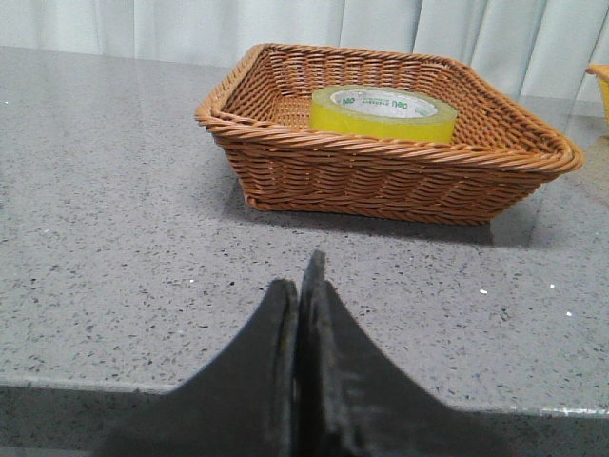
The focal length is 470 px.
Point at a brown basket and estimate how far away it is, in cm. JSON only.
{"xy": [381, 176], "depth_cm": 28.4}
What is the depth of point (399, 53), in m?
0.56
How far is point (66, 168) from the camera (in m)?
0.35
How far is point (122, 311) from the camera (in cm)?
21.9
